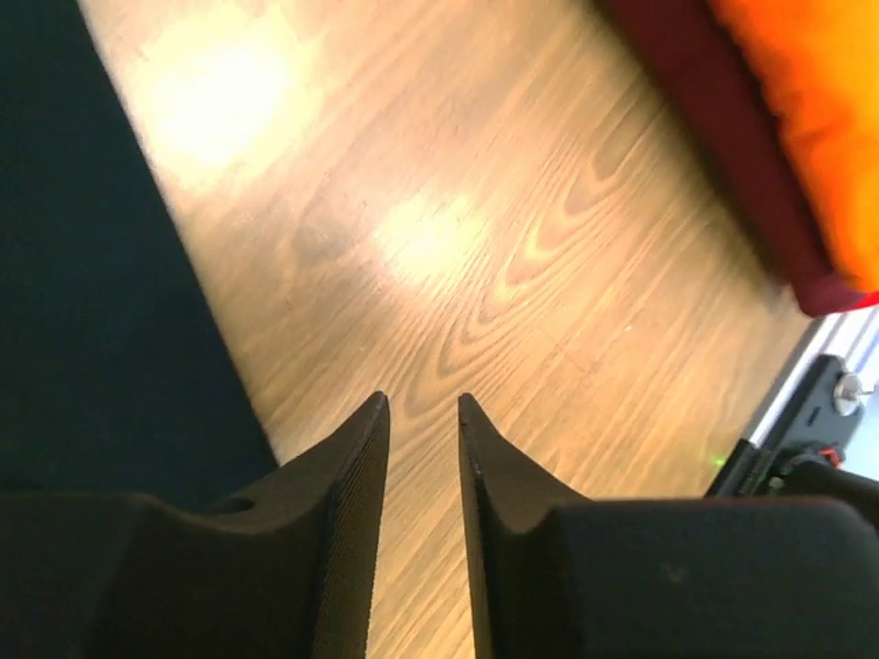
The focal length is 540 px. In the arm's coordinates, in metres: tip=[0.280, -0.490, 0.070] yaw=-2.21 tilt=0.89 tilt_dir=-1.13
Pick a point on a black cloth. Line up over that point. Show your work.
Black cloth: pixel (124, 397)
Where the gripper would land: (361, 377)
Offset right in the image ≈ -0.072 m
Offset up in the image ≈ 0.003 m
Image right, in the arm's axes = (cos(yaw), sin(yaw)) = (cos(-2.21), sin(-2.21)) = (-0.597, -0.803)
Image up, in the arm's axes = (-sin(yaw), cos(yaw)) = (0.803, -0.597)
Move = offset right × image right + offset up × image up = -0.072 × (-0.597, -0.803) + 0.003 × (0.803, -0.597) = (0.045, 0.056) m
Target = tip + move = (0.280, -0.490) + (0.045, 0.056) = (0.325, -0.434) m
Length of the move = √(0.045² + 0.056²) = 0.072 m
Lined up to begin with (within 0.02 m)? 0.072 ≥ 0.02, so no
